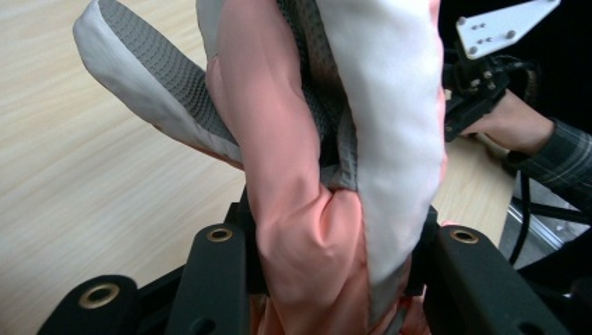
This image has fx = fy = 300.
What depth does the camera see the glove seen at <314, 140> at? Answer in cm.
7 centimetres
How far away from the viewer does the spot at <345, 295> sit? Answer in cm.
7 centimetres
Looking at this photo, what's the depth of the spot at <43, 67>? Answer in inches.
10 inches
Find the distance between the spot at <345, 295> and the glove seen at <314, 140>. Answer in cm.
4 centimetres
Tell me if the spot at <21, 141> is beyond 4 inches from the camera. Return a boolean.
true
